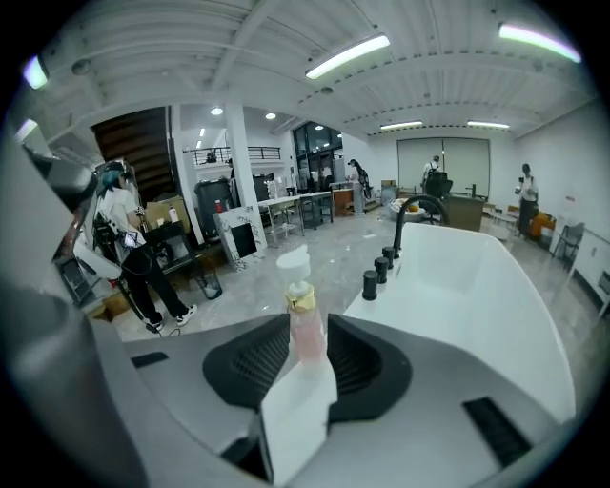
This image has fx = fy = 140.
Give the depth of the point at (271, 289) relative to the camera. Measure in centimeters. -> It's roughly 143.6 cm from the lens.
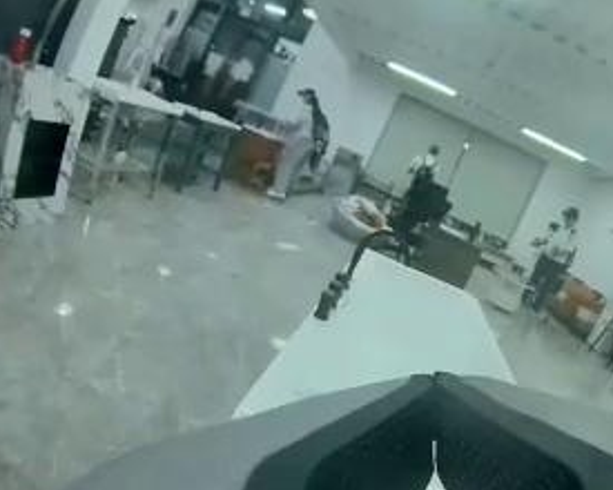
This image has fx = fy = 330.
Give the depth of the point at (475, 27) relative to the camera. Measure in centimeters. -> It's roughly 289.7 cm from the lens.
